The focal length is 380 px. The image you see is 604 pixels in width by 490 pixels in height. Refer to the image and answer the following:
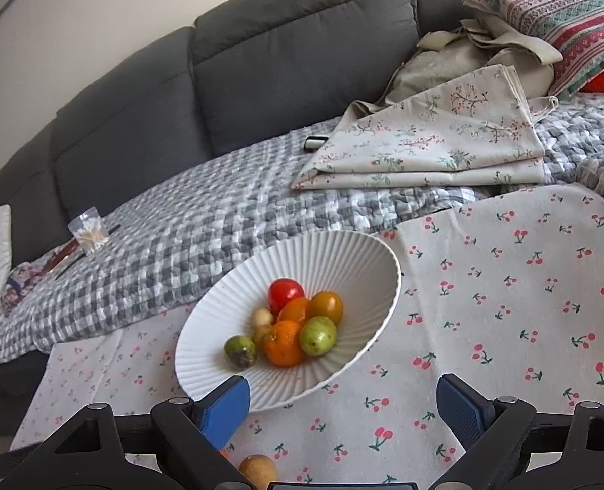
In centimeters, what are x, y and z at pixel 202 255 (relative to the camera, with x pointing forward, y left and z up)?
(48.2, 13.0, -1.2)

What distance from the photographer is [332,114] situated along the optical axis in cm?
82.9

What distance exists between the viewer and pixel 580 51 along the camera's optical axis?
37.1 cm

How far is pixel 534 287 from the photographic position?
0.259 meters

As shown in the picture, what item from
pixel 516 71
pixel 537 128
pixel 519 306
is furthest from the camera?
pixel 516 71

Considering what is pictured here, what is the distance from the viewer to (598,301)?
0.211 m

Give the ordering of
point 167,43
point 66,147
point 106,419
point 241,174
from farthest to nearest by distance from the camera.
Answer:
point 66,147
point 167,43
point 241,174
point 106,419

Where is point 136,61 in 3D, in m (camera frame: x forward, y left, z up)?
(0.986, 0.514, 0.570)

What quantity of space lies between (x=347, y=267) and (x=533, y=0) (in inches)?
21.24

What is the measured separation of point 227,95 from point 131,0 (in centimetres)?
64.2

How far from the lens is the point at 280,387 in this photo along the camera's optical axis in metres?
0.270

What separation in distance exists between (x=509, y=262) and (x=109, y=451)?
1.060 ft

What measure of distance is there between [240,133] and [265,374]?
28.91 inches

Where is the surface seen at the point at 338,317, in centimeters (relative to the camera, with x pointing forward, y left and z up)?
(31.4, -3.1, -6.1)

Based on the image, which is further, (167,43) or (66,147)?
(66,147)

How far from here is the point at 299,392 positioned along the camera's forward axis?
0.240 metres

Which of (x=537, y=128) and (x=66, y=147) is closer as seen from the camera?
(x=537, y=128)

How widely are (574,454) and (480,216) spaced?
329mm

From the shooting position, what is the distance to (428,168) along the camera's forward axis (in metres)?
0.415

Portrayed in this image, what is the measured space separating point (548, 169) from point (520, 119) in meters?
0.084

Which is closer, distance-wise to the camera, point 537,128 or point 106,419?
point 106,419

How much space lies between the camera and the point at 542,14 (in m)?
0.415

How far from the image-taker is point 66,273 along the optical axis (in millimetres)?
678
